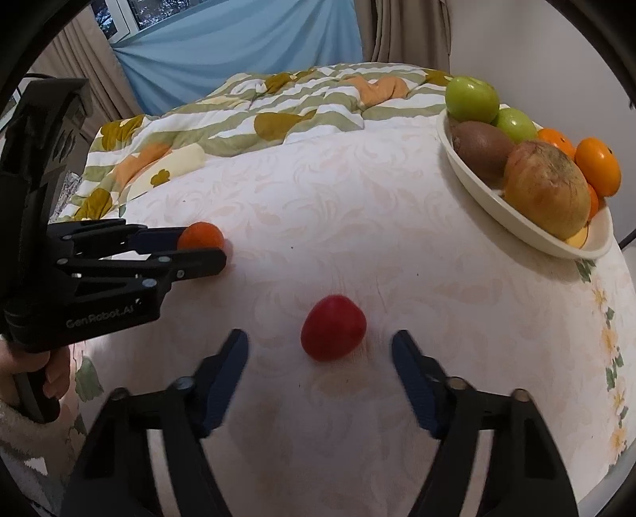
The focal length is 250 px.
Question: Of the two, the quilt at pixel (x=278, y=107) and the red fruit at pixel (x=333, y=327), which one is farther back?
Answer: the quilt

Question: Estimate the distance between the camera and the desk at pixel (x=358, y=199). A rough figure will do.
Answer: 176 millimetres

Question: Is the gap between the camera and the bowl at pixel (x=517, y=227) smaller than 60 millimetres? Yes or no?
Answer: no

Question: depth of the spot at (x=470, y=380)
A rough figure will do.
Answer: 106 millimetres

